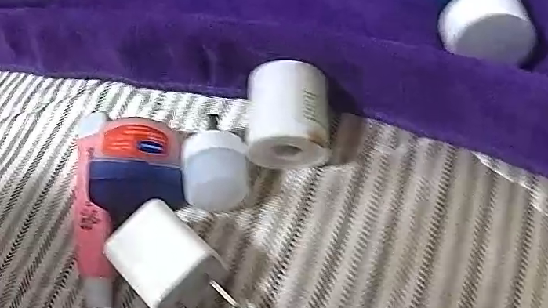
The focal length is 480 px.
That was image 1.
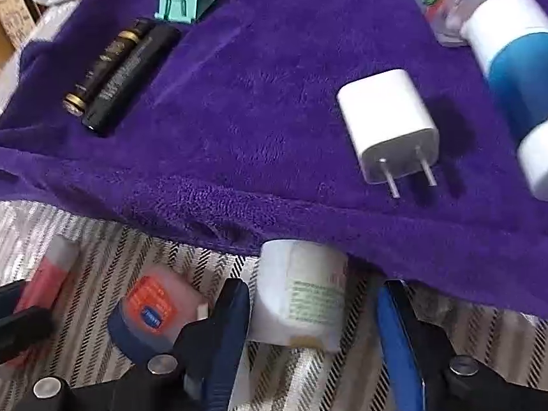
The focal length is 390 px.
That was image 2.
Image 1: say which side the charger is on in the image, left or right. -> Left
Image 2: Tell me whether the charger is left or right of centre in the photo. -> Right
